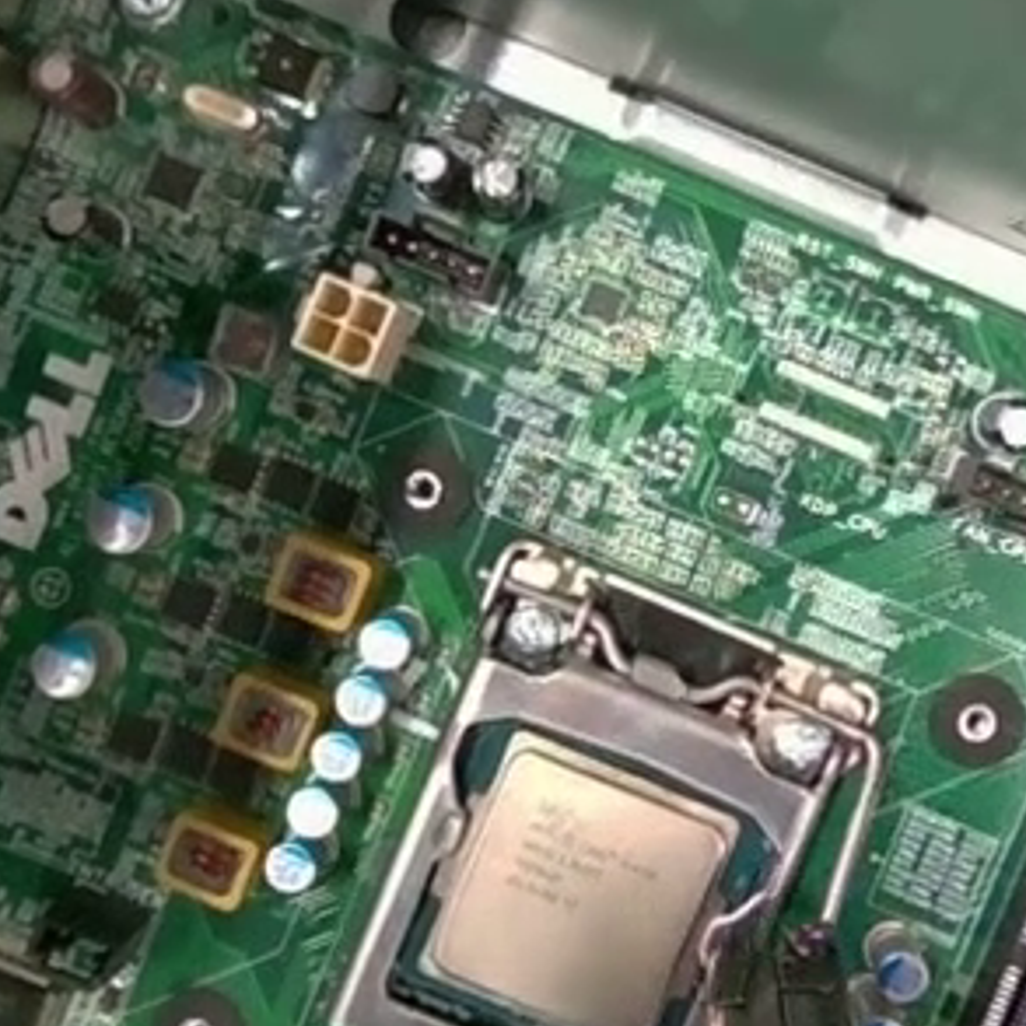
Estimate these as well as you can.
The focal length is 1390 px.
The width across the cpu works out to 0.03 m.
